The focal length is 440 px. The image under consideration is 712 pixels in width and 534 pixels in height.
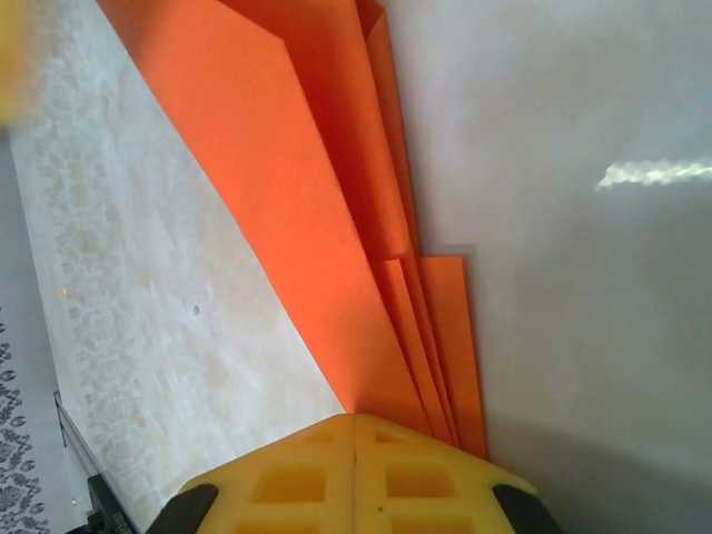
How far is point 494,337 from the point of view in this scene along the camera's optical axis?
6.9 centimetres

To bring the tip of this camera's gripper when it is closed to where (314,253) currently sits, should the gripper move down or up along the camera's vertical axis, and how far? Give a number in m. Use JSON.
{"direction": "up", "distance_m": 0.039}

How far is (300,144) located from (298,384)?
0.207 ft

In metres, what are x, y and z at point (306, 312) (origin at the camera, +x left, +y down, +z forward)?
(0.010, 0.008, 0.091)

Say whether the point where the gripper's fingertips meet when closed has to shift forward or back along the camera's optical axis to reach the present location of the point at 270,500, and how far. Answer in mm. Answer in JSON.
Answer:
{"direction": "back", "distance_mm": 26}

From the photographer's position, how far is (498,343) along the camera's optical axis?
0.223 feet

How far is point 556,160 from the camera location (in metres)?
0.06

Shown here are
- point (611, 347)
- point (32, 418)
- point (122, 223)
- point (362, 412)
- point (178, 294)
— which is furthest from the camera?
point (32, 418)

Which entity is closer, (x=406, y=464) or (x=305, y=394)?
(x=406, y=464)

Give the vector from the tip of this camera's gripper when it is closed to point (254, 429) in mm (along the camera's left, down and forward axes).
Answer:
(32, 14, 42)

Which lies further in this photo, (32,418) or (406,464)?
(32,418)

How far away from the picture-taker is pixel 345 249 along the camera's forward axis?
0.251 feet

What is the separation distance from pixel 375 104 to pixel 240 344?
89 mm

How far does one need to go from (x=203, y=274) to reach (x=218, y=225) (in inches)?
0.87

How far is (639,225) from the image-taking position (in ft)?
0.17

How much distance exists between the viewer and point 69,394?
16.59 inches

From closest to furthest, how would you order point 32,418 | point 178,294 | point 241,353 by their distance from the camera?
point 241,353, point 178,294, point 32,418

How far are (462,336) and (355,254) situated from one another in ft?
0.07

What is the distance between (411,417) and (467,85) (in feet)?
0.18

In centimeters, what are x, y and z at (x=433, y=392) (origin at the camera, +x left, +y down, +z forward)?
(-1.3, 2.0, 7.4)

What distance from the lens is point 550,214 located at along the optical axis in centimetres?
5.9

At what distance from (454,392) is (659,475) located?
0.095 ft

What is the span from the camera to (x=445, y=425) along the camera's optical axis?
0.07 m

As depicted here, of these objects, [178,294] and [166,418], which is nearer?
[178,294]

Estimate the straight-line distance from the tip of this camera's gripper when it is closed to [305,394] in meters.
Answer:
0.02

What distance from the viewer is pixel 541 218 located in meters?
0.06

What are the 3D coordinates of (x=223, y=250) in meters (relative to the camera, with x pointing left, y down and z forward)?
(0.040, -0.006, 0.131)
